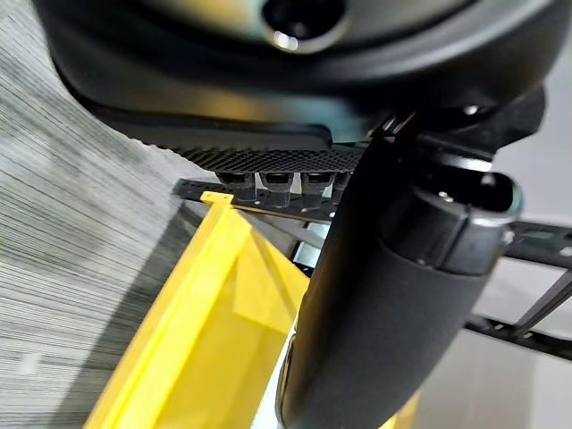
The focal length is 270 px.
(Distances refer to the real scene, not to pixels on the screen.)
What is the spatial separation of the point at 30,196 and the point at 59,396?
1.343 feet

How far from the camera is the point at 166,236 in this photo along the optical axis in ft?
2.175

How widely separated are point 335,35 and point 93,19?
0.123ft

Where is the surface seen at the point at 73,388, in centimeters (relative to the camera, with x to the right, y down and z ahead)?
(-47.3, 34.2, 55.7)

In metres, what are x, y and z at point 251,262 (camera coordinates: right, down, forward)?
(-0.109, 0.085, 0.622)

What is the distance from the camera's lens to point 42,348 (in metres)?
0.505

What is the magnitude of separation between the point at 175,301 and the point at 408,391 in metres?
0.493

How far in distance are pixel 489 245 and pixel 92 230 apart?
660 mm

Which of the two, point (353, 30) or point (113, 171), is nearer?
point (353, 30)

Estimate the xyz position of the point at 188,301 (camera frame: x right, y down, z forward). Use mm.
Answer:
(-205, 141, 500)

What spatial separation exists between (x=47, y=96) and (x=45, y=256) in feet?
0.916

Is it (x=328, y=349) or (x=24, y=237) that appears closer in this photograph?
(x=328, y=349)

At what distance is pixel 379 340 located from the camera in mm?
60

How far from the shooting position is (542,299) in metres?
0.445

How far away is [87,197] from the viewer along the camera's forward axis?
517 mm

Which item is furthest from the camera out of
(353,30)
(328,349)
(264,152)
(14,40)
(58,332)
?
(58,332)

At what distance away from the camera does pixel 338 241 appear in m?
0.063

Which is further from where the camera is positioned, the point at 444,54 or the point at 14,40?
the point at 14,40

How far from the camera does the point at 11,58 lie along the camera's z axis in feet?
1.308

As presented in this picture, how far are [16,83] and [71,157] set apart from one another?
131 mm

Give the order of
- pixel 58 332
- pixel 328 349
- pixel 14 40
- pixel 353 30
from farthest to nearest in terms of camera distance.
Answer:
pixel 58 332 > pixel 14 40 > pixel 328 349 > pixel 353 30

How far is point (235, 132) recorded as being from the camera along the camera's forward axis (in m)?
0.061

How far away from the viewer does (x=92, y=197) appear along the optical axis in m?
0.525
